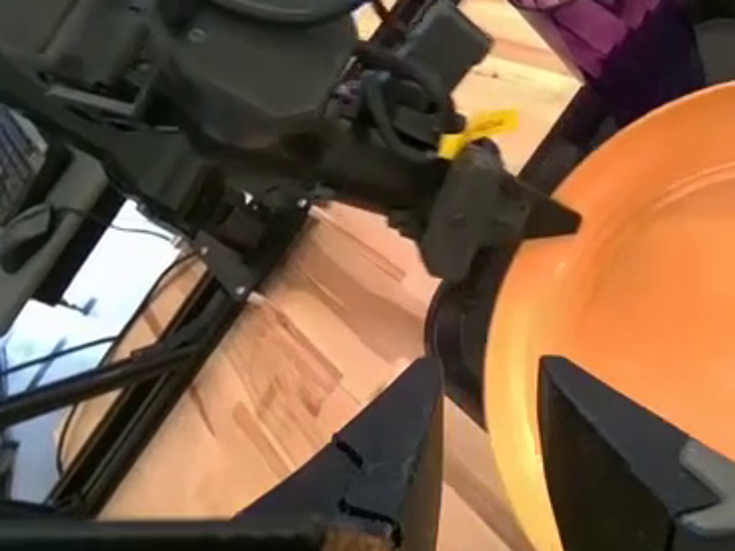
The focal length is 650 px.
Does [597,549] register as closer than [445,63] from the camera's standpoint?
Yes

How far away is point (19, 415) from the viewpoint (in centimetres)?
61.6

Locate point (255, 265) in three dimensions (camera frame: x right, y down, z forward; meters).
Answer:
(-0.111, -0.010, 0.673)

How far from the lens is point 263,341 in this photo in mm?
648

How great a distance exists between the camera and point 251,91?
0.25m

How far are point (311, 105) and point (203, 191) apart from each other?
386mm

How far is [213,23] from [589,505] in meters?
0.23

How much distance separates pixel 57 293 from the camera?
980 millimetres

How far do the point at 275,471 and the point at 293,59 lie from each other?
398mm

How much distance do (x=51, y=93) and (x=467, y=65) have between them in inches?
7.85

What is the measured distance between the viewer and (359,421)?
80 mm

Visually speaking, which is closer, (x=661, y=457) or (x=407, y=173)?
(x=661, y=457)

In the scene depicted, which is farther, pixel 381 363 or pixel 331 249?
pixel 331 249

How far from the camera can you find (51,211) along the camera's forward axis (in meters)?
0.97

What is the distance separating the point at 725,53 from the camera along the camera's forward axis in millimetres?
434

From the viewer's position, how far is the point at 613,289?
0.38 metres

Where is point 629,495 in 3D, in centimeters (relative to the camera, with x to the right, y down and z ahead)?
(2.8, 2.4, 6.7)

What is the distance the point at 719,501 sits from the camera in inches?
2.29

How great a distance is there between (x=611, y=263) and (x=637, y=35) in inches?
5.17

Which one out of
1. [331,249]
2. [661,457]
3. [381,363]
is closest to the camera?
[661,457]

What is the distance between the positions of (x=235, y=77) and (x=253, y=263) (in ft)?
1.43

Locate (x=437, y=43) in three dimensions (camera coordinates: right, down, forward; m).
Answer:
(0.035, -0.114, 0.315)

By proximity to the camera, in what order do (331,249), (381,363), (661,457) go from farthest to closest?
(331,249), (381,363), (661,457)
